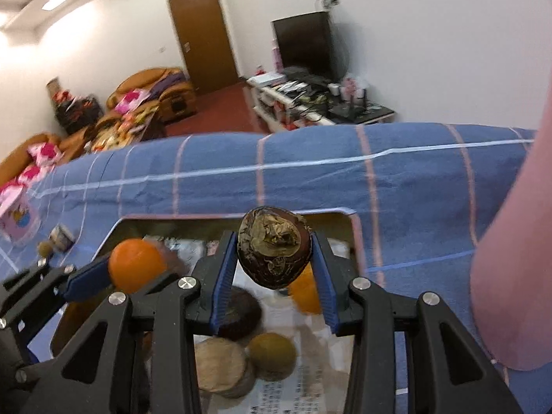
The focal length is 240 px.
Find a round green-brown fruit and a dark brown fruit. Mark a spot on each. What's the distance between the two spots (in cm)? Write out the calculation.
Round green-brown fruit: at (273, 356), depth: about 10.0 cm
Dark brown fruit: at (275, 246), depth: about 10.5 cm
Gap across the image: about 6.3 cm
Depth gap = 10.5 - 10.0 = 0.5 cm
Distance = sqrt(gap across the image^2 + depth gap^2) = sqrt(6.3^2 + 0.5^2) = 6.3 cm
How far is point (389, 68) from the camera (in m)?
1.025
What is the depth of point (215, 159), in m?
0.219
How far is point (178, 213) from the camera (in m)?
0.218
